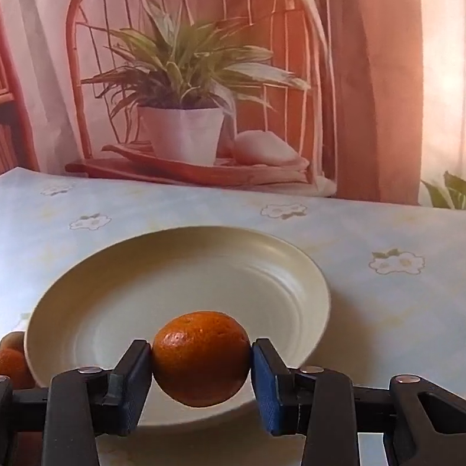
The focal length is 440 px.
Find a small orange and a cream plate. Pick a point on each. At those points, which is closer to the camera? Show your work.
Small orange: at (199, 350), depth ≈ 13.2 cm
Cream plate: at (121, 294), depth ≈ 33.2 cm
Depths: 13.2 < 33.2
Answer: small orange
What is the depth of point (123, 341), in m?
0.29
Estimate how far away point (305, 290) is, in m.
0.28
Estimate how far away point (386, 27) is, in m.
0.42
